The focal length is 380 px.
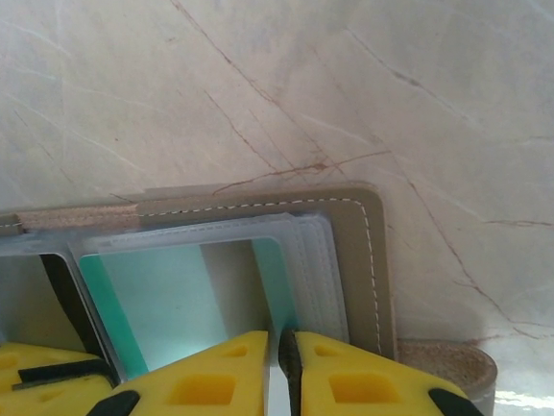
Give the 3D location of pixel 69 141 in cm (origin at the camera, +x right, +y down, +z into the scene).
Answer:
(-5.2, -1.7, 9.4)

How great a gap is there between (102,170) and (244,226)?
1.62 inches

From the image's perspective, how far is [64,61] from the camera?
0.281 ft

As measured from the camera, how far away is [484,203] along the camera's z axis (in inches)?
2.90

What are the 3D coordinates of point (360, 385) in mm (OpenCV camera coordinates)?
(16, 33, 71)

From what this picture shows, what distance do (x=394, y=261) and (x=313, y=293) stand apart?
1.9 cm

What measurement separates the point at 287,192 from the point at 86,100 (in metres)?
0.052

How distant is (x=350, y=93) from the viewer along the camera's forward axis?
7.2cm

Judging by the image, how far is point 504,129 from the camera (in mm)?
68

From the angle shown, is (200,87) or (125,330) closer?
(200,87)

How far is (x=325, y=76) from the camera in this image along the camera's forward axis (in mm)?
72

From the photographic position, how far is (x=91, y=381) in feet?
0.323

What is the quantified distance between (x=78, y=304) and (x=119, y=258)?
0.023 metres

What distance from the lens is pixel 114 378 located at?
110 mm

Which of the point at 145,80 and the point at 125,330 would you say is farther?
the point at 125,330

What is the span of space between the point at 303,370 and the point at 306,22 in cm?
6.4

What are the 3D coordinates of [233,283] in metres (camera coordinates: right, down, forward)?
(-0.010, 0.018, 0.089)

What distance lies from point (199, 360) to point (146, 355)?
40 millimetres

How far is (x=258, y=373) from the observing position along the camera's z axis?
0.069 metres

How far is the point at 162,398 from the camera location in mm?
62

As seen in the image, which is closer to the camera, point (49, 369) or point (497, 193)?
point (497, 193)
